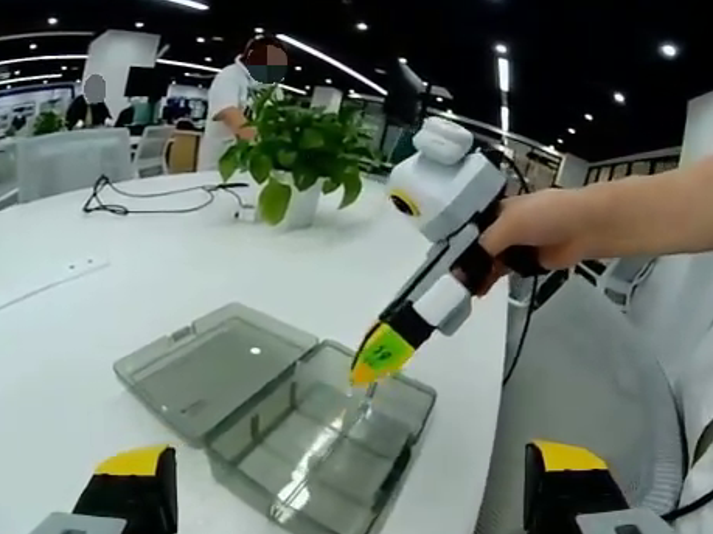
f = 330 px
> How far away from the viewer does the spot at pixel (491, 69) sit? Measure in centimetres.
It's about 390.7 centimetres away.
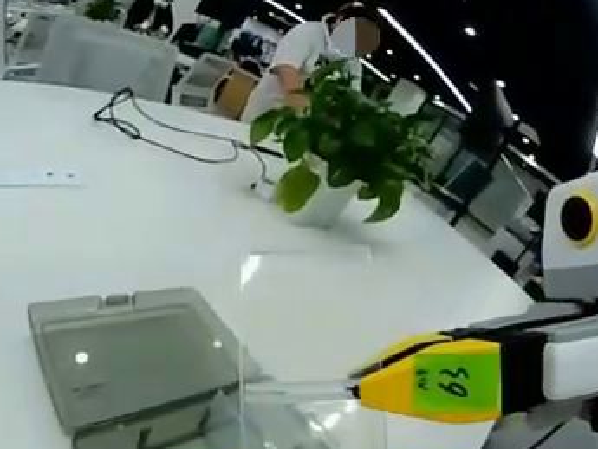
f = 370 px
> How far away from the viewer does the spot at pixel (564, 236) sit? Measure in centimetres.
It's about 15.0 centimetres away.
